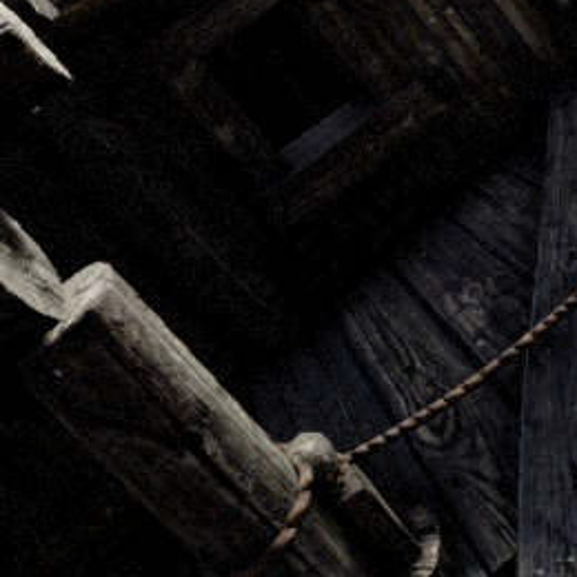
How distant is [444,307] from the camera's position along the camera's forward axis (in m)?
4.13

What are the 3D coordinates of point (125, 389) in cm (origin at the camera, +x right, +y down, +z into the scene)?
(-49, 30, 243)

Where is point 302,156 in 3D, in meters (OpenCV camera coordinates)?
(0.10, -0.88, 4.66)

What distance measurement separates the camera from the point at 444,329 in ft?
13.1

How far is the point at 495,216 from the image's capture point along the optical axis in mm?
4400

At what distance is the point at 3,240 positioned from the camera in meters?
2.45

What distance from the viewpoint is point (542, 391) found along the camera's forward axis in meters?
3.18

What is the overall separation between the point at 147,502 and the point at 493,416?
160 centimetres

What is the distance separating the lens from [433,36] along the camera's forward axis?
175 inches

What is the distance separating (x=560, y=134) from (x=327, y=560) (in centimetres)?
294

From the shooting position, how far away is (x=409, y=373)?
13.0 ft

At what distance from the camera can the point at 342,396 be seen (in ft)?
13.8

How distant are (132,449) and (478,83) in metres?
3.34

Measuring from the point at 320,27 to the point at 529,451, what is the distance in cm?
273

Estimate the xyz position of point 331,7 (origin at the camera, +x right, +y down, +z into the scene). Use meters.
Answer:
(0.26, -1.74, 4.21)

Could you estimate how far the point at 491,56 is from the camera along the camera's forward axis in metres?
4.54
